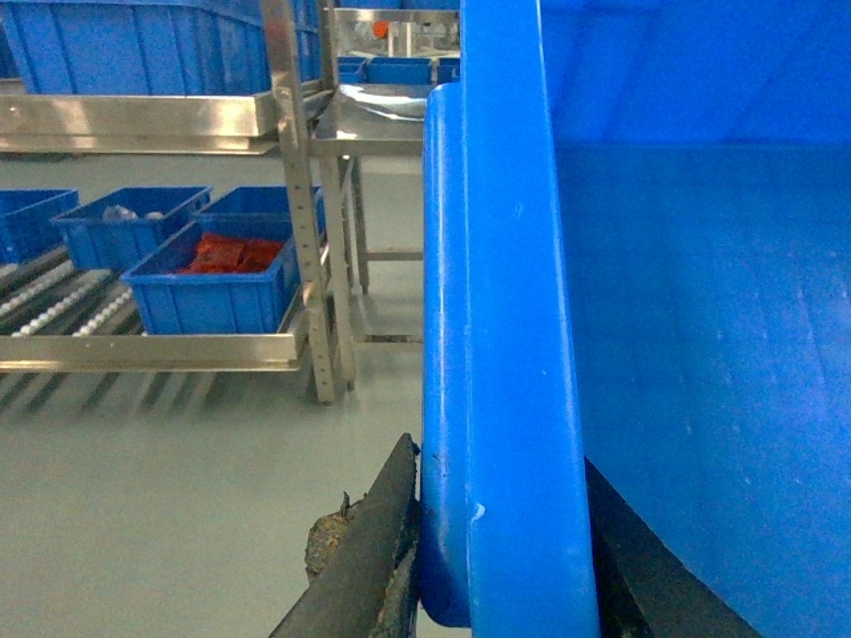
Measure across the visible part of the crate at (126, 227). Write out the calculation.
Actual size ≈ 50.2 cm
Edge pixels: (69, 252), (208, 193)
Size in pixels = sqrt((208 - 69)^2 + (252 - 193)^2) = 151 px
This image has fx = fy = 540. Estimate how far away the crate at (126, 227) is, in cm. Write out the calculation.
Depth = focal length * actual size / size in pixels = 540 * 50.2 / 151 = 179.5 cm
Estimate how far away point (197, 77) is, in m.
0.971
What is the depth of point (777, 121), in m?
0.265
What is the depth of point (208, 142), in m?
1.026
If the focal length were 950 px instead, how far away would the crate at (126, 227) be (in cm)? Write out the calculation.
Depth = focal length * actual size / size in pixels = 950 * 50.2 / 151 = 315.8 cm
